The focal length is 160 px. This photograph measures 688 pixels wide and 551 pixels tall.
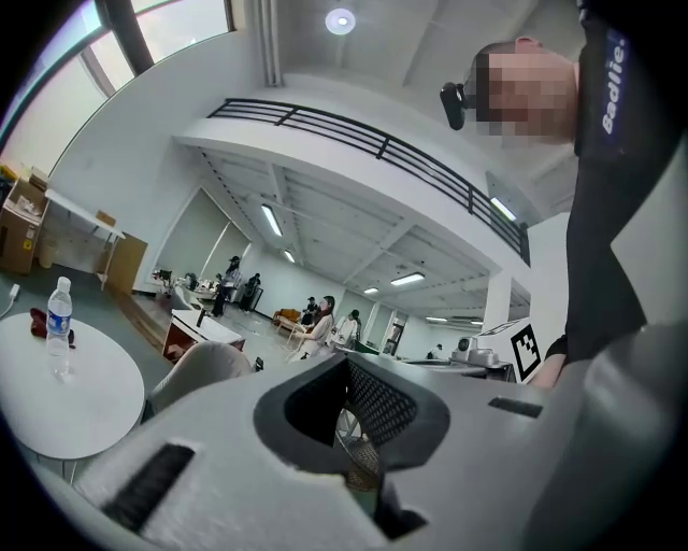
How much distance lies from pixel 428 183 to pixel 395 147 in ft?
2.358

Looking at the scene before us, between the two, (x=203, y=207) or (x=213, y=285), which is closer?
(x=203, y=207)

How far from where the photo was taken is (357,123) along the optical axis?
6.254 ft

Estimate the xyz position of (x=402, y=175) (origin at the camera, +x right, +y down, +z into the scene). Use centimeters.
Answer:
(68.2, -114.0, 164.9)

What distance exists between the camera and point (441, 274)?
313.6cm

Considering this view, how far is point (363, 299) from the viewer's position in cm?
520.6

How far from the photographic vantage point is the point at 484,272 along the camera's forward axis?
7.750 ft

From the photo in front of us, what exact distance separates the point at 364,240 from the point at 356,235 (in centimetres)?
19.8

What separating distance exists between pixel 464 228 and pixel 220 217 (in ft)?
17.872

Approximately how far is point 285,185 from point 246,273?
366.9 centimetres

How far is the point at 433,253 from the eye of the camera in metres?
2.590

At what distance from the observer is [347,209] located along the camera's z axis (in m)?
2.470

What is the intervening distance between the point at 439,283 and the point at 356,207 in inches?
106.01

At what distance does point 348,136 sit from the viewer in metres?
1.883

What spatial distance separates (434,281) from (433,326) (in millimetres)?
2184

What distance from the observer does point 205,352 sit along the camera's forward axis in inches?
19.40

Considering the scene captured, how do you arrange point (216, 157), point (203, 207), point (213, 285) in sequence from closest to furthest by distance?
point (216, 157) < point (203, 207) < point (213, 285)

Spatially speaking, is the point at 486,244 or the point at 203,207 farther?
the point at 203,207

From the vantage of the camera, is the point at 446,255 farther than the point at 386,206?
Yes

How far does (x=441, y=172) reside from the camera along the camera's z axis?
6.479 ft

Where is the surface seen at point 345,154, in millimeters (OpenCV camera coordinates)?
(22, -1367, 1601)

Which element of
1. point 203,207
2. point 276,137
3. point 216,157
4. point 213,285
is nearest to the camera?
point 276,137

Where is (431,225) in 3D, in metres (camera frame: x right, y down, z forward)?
(0.996, -0.554, 1.666)
